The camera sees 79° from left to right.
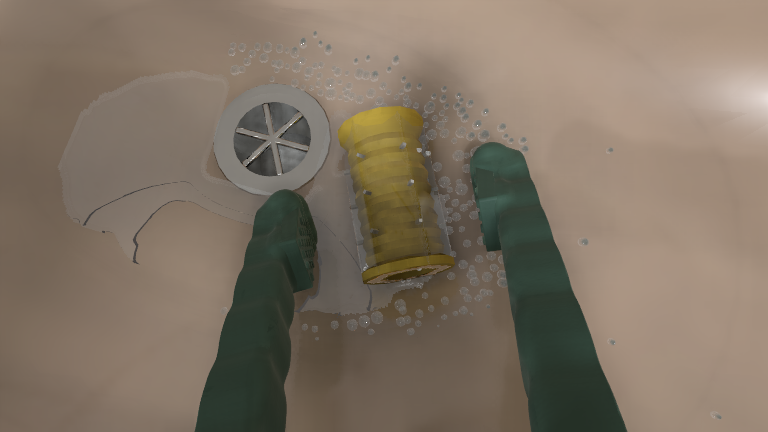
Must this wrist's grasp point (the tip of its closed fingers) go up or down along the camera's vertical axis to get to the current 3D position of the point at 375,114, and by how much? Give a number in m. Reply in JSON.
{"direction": "up", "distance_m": 0.032}

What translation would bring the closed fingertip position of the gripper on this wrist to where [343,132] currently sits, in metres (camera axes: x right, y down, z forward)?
(-0.019, -0.027, 0.011)

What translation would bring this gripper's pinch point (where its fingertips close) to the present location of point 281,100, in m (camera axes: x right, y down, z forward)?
(-0.050, -0.048, 0.044)

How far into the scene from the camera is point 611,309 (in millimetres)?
170

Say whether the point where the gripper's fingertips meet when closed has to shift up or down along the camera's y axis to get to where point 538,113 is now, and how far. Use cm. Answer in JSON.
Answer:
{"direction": "up", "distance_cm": 3.7}

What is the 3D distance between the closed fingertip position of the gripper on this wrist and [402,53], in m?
0.078

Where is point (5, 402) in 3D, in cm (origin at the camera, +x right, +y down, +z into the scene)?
(-13.1, 6.5, 16.2)

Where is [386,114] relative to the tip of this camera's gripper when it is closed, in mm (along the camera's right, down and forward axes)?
(-2, -32, 4)

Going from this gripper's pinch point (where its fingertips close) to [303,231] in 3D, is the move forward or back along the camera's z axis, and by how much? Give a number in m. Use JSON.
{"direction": "back", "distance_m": 0.019}

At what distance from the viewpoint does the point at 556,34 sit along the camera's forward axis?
18.5cm

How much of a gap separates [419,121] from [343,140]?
0.103 feet

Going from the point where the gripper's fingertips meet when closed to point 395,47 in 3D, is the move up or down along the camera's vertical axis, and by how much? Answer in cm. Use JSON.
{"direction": "up", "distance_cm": 7.1}

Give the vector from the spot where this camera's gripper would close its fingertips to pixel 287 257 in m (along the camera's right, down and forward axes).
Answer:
(-0.032, 0.019, -0.032)

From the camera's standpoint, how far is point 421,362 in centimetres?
17.9

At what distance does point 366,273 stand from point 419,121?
65 mm

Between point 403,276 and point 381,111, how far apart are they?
0.214 ft

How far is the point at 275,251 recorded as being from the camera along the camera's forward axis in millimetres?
139

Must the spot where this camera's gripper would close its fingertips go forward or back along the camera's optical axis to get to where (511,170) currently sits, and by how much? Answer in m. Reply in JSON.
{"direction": "back", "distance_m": 0.023}

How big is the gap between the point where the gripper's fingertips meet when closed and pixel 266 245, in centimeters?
5.2

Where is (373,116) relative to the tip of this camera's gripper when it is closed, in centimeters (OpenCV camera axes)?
(-0.7, -3.2, 0.4)
